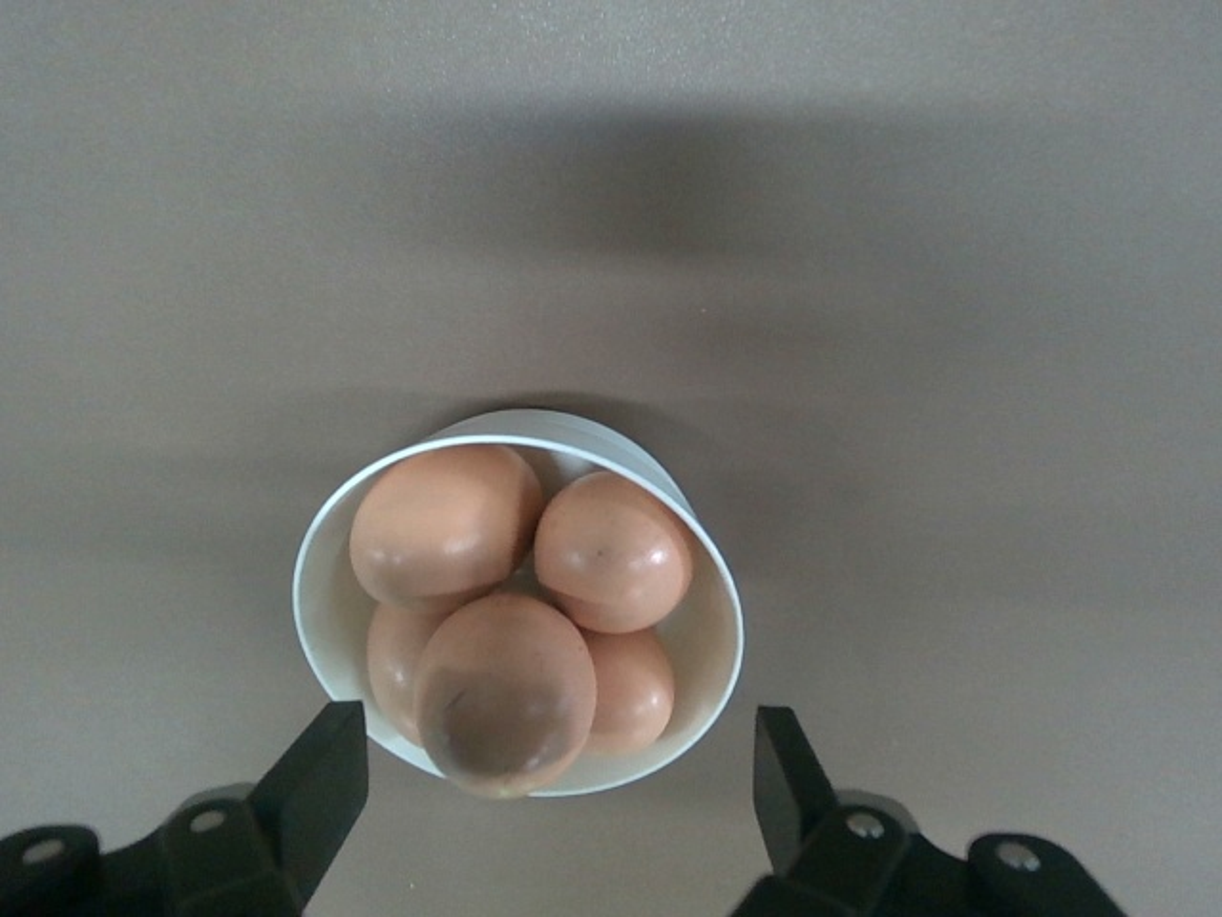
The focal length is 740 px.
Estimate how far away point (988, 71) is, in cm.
17.0
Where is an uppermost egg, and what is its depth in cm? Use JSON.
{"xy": [503, 692], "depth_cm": 16.4}
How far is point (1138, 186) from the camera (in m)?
0.179
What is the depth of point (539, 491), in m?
0.201
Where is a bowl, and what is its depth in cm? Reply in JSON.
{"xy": [711, 572], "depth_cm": 19.3}
